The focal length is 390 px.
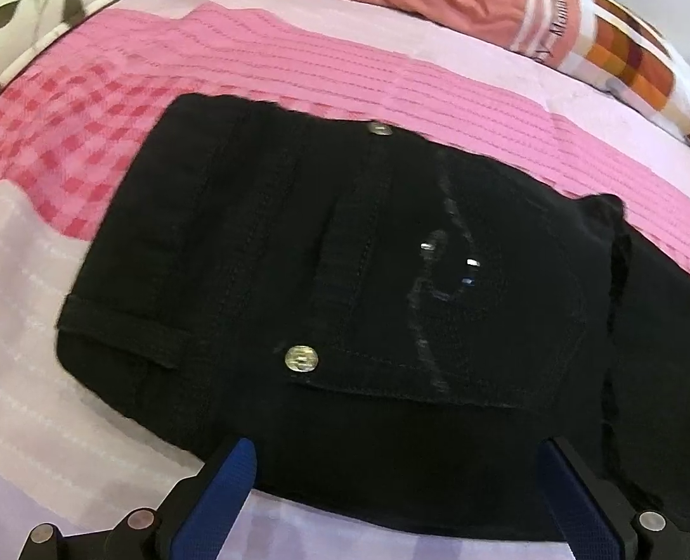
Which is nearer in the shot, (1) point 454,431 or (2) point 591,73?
(1) point 454,431

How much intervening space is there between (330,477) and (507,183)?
16.5 cm

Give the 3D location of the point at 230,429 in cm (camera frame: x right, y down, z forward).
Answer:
(-4.2, 5.1, 12.8)

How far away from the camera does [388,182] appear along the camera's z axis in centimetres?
17.0

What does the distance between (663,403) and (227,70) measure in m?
0.399

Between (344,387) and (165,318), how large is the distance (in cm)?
7.1

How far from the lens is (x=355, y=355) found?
146mm

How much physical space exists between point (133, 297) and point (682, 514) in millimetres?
307

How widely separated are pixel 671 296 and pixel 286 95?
1.049 feet

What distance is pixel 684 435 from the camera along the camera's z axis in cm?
16.3

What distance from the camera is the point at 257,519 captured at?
127 mm

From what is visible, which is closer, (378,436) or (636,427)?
(378,436)

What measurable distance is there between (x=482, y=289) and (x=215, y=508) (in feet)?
0.454

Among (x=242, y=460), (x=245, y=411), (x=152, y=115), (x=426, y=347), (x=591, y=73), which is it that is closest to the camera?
(x=242, y=460)

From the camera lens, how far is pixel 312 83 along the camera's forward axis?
28.6 centimetres

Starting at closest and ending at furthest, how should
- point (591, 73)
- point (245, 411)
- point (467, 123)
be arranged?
1. point (245, 411)
2. point (467, 123)
3. point (591, 73)

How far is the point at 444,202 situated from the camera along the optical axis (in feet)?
0.572

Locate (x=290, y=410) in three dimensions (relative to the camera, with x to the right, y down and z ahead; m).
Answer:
(-0.020, 0.046, 0.135)

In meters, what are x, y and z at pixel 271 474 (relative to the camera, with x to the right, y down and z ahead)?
(-0.028, 0.068, 0.126)

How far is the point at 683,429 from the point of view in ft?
0.543

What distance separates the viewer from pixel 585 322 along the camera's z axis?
0.581 feet

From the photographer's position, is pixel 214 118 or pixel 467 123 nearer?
pixel 214 118

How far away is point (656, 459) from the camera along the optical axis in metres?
0.152
